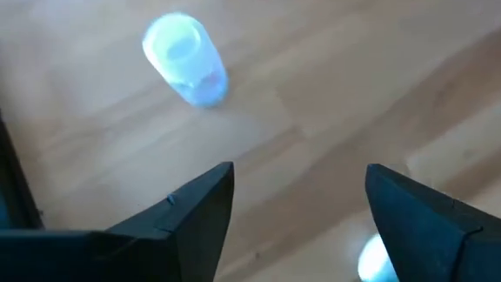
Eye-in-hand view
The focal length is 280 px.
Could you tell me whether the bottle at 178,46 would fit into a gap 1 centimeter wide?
Nope.
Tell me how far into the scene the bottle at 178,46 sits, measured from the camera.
About 14.2 centimeters.
